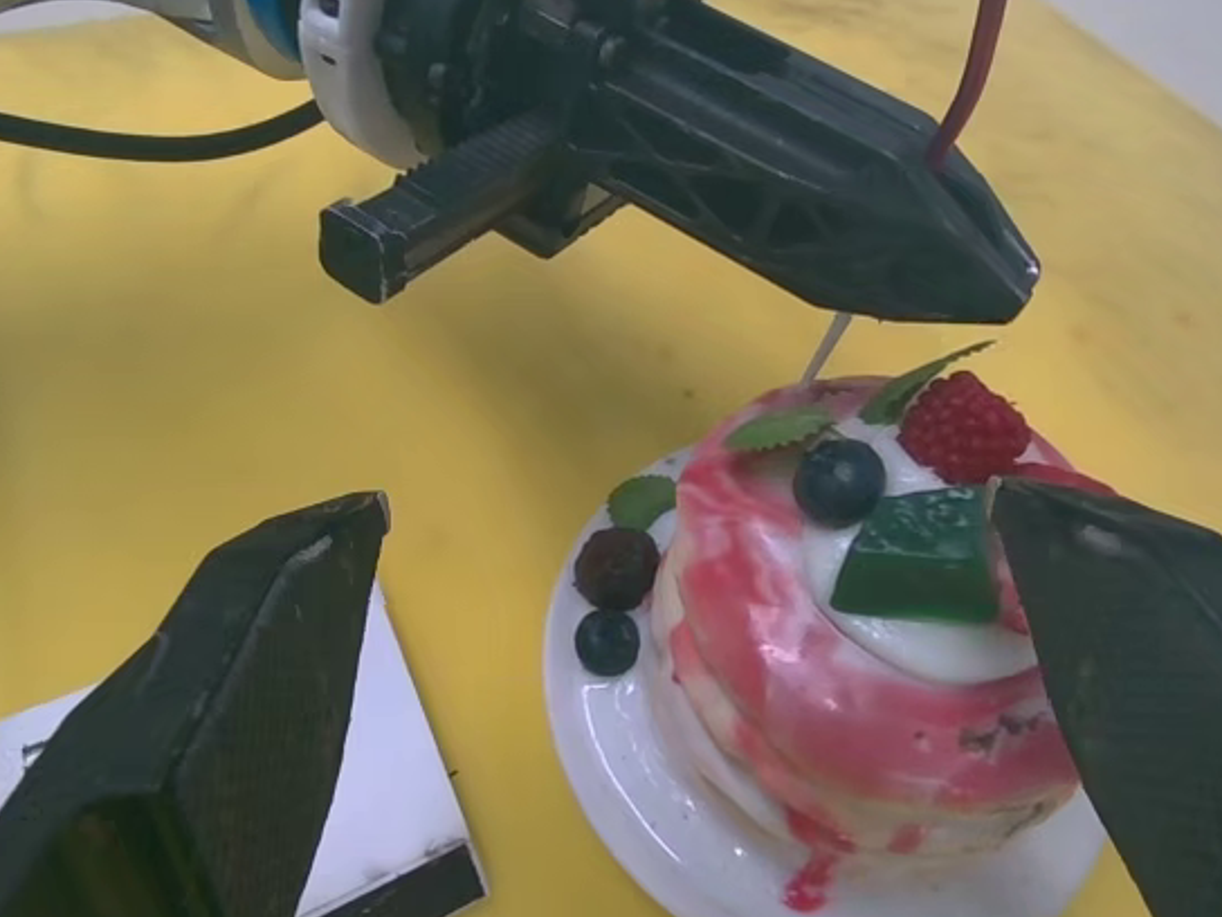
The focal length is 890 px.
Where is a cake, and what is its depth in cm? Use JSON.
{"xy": [877, 592], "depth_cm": 13.2}
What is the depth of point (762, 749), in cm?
14.7
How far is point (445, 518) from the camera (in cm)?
22.5
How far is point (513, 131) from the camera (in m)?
0.15
